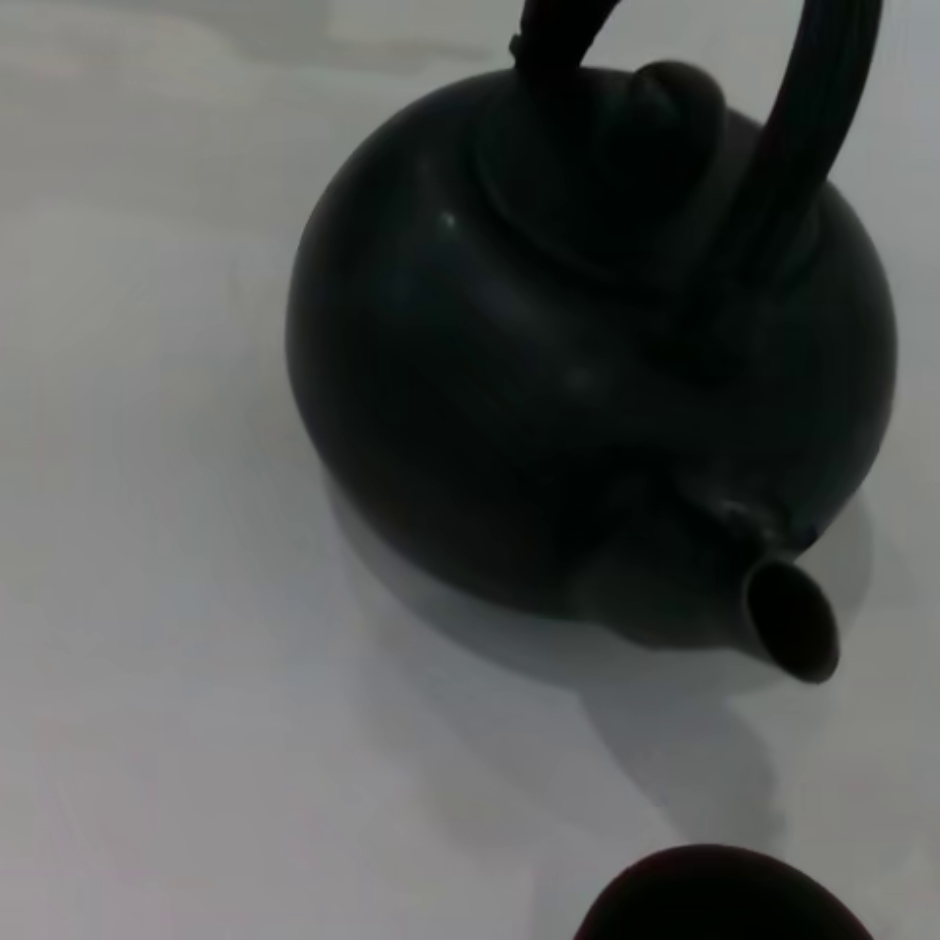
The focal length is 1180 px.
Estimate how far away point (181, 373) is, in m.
0.288
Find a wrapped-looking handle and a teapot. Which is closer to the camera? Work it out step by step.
Wrapped-looking handle: pixel (811, 91), depth: about 17.2 cm
Teapot: pixel (566, 373), depth: about 20.0 cm
Compare the depths: 17.2 < 20.0
Closer to the camera: wrapped-looking handle
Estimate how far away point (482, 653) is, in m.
0.252
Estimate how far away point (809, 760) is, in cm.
24.9
